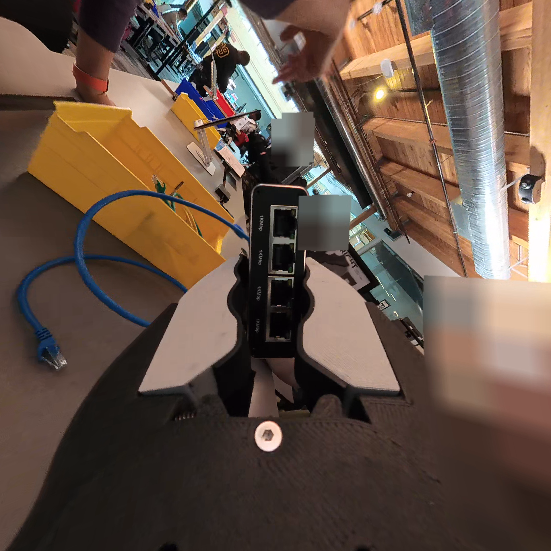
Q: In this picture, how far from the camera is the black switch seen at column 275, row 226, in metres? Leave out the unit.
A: 0.109
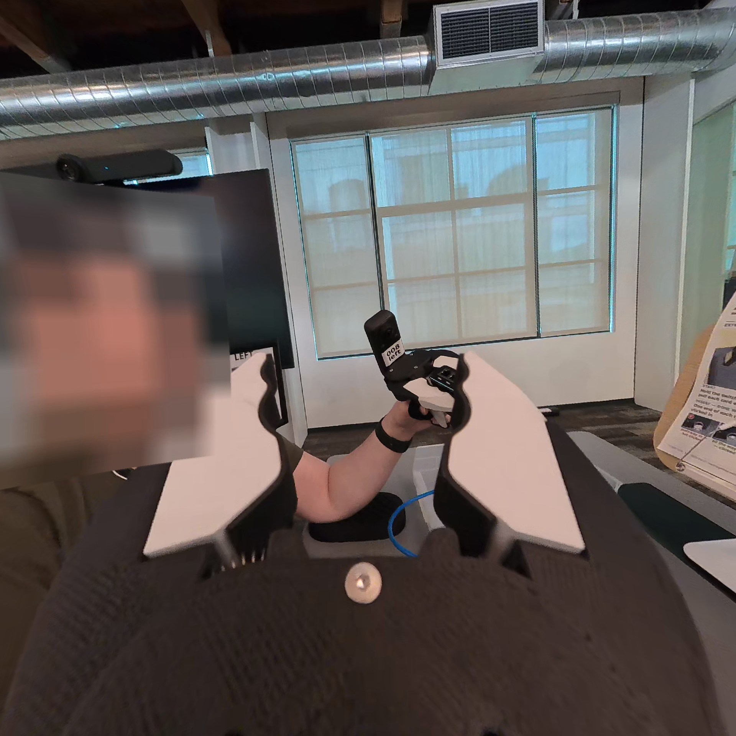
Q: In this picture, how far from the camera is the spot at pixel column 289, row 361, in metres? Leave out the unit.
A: 1.600
